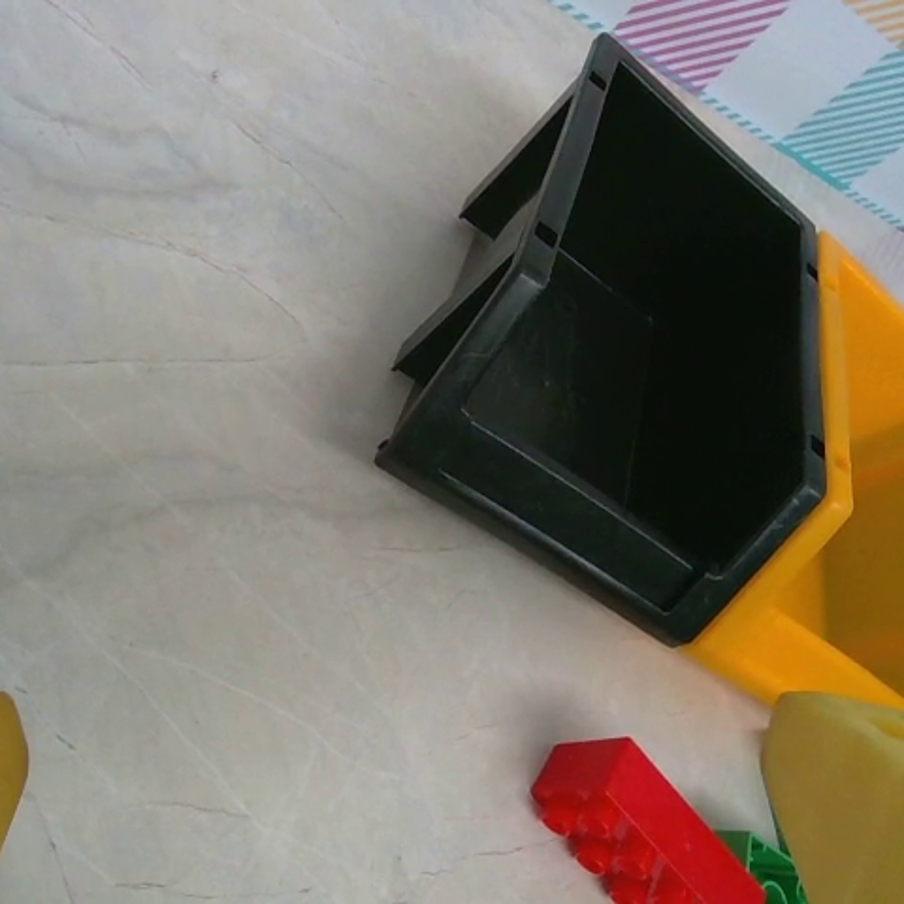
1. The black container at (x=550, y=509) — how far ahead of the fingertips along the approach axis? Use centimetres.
Close to 12.2 cm.
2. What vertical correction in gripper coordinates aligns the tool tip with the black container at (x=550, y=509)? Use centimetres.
Move the gripper 3.8 cm down.
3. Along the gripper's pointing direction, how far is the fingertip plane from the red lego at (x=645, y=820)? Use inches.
Looks like 2.7 in.
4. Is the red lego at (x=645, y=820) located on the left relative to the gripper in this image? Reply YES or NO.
NO.
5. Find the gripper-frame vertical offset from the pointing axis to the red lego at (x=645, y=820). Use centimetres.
Shift 10.7 cm down.
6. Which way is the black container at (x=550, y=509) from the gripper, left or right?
right
